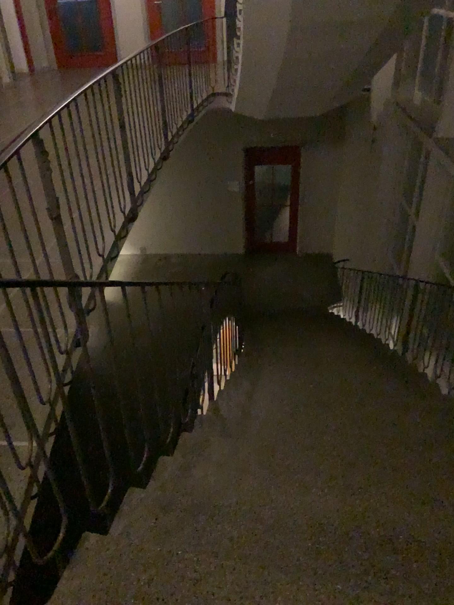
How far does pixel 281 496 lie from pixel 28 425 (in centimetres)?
107

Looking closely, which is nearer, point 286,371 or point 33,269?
point 33,269

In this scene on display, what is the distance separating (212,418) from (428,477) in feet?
3.77

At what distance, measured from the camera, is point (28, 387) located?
1.93m

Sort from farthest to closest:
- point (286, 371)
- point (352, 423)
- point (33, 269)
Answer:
1. point (286, 371)
2. point (352, 423)
3. point (33, 269)

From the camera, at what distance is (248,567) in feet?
4.63

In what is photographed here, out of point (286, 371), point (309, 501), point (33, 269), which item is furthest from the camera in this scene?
point (286, 371)

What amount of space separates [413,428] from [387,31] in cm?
329

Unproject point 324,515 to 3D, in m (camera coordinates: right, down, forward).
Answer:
(0.34, 0.77, 1.75)

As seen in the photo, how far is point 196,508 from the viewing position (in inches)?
70.1

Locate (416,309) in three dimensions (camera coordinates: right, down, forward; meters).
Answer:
(1.81, 0.13, 4.77)

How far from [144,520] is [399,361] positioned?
11.5ft

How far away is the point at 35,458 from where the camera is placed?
1487mm

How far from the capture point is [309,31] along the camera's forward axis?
4137 mm

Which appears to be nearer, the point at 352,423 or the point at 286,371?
the point at 352,423

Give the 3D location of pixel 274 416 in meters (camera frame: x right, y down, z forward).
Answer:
(0.28, 0.70, 2.92)

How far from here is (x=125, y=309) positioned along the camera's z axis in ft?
7.00

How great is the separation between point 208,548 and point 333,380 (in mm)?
2528

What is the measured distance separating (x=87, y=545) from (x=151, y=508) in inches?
12.0

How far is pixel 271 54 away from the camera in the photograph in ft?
15.0

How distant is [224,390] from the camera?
3.50 metres

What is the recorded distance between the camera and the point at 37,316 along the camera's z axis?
132cm
